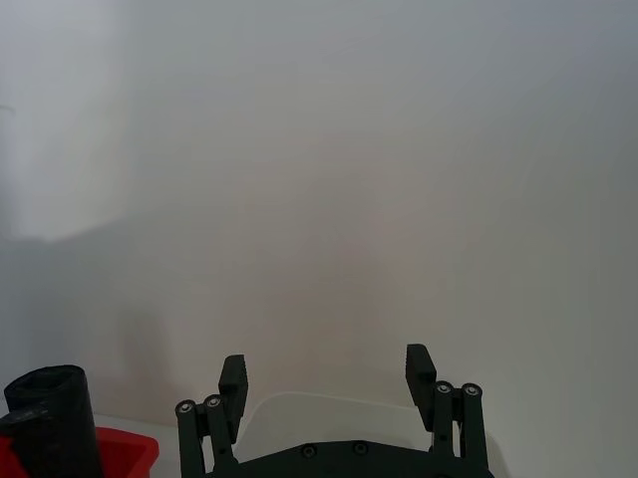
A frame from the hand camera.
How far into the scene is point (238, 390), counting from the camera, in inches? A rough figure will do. 6
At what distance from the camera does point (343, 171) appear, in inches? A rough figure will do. 14
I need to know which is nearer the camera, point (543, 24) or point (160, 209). point (543, 24)
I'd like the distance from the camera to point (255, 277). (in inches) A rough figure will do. 15
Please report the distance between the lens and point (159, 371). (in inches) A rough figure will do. 17
